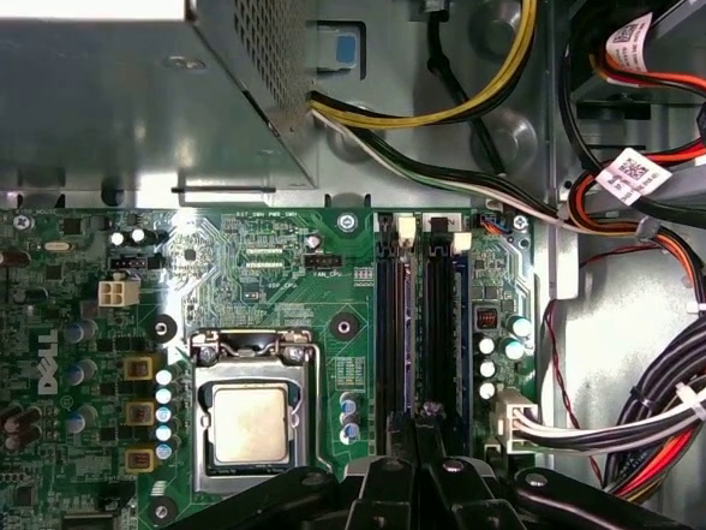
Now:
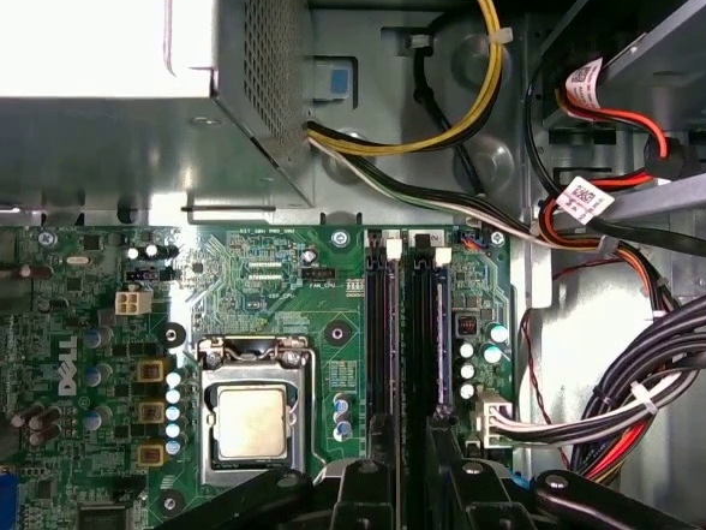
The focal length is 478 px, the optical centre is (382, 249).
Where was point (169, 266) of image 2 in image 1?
[159, 252]
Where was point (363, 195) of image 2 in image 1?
[372, 175]
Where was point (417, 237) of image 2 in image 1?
[433, 221]
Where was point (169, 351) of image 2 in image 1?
[159, 346]
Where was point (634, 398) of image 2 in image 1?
[680, 402]
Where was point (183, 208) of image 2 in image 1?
[173, 189]
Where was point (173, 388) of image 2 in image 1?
[164, 387]
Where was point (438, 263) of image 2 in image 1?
[457, 250]
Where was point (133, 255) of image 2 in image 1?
[118, 240]
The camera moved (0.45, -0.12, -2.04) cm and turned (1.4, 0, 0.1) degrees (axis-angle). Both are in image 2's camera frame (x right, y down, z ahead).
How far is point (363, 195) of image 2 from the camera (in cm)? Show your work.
Match in image 1: (372, 175)
Lens distortion: small
Corrected for the turn = (372, 175) rotated by (-1.4, 0, -0.1) degrees = (372, 187)
Disparity in x = 372 − 363 = 9 px, too small to triangulate
Estimated depth ≈ 23.1 cm
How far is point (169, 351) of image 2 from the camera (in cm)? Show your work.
Match in image 1: (159, 346)
Lens distortion: small
Corrected for the turn = (159, 346) rotated by (-1.4, 0, -0.1) degrees = (158, 359)
Disparity in x = 158 − 169 = -11 px
Pixels from centre = 158 − 382 = -224 px
Depth = (focal length × move right − pixels from centre × move ahead) / disparity = (478 × 0.45 − (-224) × (-2.04)) / (-11) = (215.1 − 456.96) / (-11) = -241.86 / (-11) = 22.0 cm
